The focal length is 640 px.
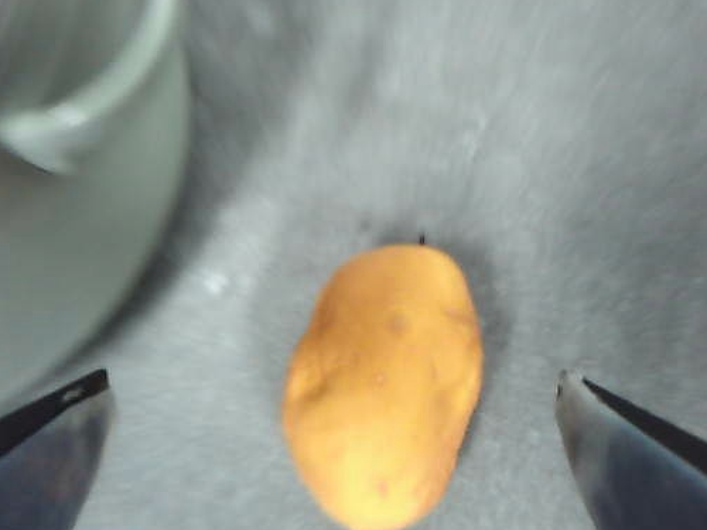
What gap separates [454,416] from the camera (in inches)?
7.84

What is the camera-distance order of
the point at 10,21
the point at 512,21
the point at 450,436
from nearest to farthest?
1. the point at 10,21
2. the point at 450,436
3. the point at 512,21

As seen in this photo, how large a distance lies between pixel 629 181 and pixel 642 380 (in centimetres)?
7.9

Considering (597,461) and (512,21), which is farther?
(512,21)

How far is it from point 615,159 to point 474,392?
121 mm

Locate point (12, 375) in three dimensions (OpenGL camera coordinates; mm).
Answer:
(-117, -38, -216)

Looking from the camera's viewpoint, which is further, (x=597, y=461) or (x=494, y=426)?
(x=494, y=426)

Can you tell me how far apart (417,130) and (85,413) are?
19.7 cm

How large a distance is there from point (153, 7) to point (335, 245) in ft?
0.42

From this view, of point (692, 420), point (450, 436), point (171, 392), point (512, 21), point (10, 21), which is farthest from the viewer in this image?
point (512, 21)

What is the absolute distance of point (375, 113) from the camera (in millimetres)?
279

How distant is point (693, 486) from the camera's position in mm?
93

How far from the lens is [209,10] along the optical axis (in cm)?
30.4

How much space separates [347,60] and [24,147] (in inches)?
6.47

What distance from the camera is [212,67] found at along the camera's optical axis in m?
0.29

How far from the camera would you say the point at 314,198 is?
272 mm

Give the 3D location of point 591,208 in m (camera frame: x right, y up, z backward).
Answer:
(0.095, 0.023, -0.258)

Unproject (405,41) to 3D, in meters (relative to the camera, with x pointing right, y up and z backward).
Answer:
(0.023, 0.100, -0.287)

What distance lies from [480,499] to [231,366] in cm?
10.8

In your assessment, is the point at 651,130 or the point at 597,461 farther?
the point at 651,130

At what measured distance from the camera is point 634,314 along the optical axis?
24.6 centimetres

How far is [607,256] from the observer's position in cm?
25.2

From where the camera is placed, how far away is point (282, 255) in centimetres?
26.7
